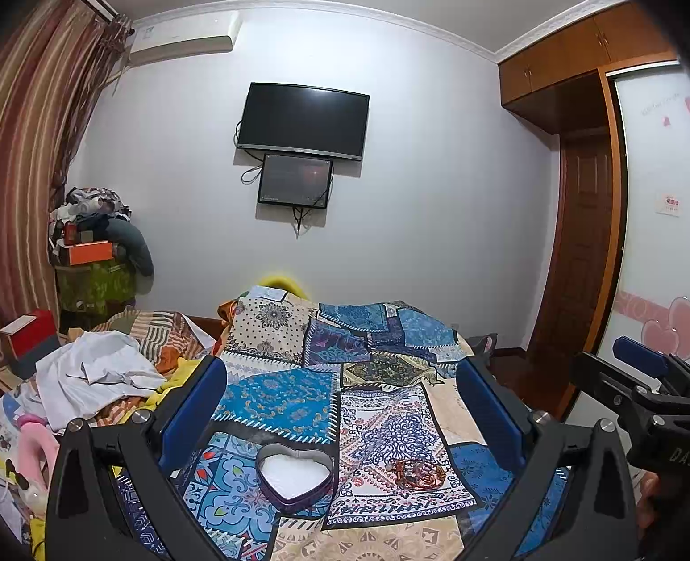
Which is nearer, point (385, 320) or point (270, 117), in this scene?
point (385, 320)

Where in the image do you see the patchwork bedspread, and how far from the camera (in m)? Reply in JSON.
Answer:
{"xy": [278, 395], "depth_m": 0.470}

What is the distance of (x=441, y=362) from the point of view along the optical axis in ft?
2.541

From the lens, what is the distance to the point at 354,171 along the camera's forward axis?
1579 millimetres

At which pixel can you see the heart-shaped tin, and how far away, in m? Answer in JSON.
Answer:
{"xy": [294, 477], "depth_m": 0.278}

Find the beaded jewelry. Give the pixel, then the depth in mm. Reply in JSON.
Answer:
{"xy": [415, 473], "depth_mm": 286}

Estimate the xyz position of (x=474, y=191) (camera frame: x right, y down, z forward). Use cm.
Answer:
(91.8, -62.8, 171.4)

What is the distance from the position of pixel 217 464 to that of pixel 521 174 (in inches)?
94.90

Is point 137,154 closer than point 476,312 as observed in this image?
Yes

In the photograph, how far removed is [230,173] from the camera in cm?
147.0

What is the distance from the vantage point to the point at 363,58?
4.592 feet

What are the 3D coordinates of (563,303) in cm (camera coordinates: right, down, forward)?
(169.5, 18.1, 161.8)

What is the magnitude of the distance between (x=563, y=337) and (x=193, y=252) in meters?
2.681

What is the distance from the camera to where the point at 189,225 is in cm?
149.6

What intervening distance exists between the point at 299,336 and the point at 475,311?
5.311 ft

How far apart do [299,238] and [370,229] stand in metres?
0.439

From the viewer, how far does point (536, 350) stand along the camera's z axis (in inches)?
73.78

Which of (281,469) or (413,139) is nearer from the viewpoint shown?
(281,469)

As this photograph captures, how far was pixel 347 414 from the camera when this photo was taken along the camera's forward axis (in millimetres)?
451

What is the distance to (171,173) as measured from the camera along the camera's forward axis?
4.585ft
